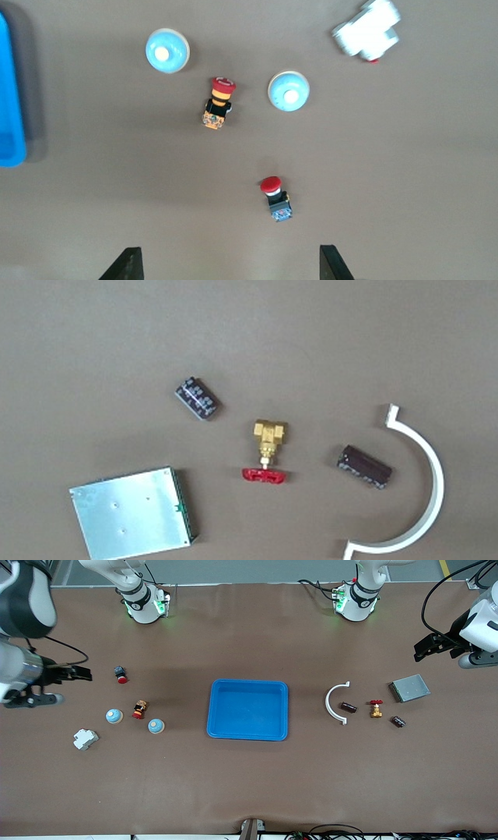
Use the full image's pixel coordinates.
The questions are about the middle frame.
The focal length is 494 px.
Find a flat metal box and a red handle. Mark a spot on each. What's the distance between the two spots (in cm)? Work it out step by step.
Flat metal box: pixel (135, 515), depth: about 59.3 cm
Red handle: pixel (263, 476), depth: about 57.2 cm
Difference in the image plane: about 16.3 cm
Depth difference = 59.3 - 57.2 = 2.1 cm
Total distance = sqrt(difference in the image plane^2 + depth difference^2) = sqrt(16.3^2 + 2.1^2) = 16.4 cm
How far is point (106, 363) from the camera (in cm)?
59.7
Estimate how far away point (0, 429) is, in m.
0.621
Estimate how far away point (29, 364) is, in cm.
60.2
